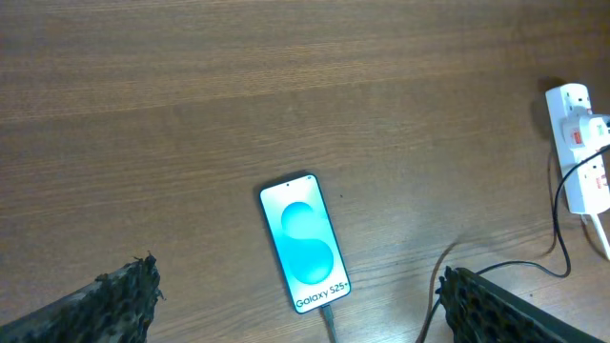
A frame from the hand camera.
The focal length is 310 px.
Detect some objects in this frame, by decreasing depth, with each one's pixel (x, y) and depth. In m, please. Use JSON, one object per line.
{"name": "white power strip", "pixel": [579, 132], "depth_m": 0.455}
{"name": "white plug adapter", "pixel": [589, 132], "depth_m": 0.450}
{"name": "black cable", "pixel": [327, 312], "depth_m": 0.383}
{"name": "smartphone", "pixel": [306, 245], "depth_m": 0.375}

